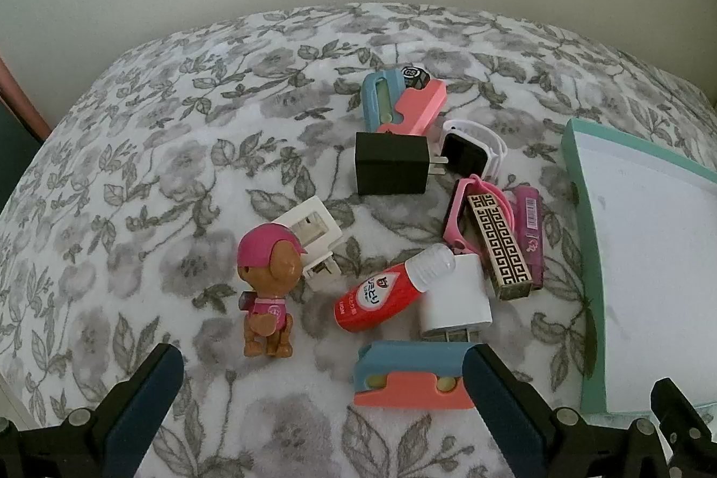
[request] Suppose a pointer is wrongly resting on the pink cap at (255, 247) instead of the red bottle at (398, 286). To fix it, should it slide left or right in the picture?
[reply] right
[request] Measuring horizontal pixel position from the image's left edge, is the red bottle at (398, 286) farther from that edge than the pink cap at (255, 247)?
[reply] yes
